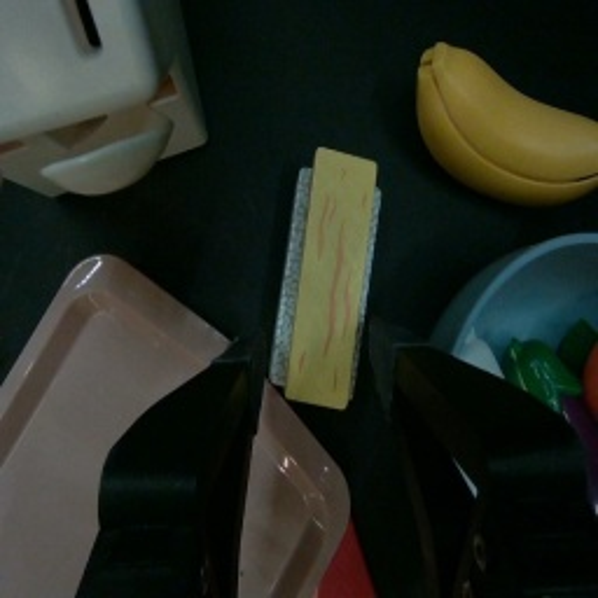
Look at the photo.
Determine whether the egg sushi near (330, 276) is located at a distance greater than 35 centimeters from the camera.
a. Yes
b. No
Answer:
b.
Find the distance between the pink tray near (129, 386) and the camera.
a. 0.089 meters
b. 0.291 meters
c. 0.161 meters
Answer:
c.
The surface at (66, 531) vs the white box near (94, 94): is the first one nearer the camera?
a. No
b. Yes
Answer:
a.
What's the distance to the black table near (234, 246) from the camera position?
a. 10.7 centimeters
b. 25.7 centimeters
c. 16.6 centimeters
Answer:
c.
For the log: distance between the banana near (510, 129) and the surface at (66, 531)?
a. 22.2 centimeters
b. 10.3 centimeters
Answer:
a.
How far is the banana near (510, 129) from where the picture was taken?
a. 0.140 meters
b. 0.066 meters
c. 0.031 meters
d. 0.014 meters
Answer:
a.
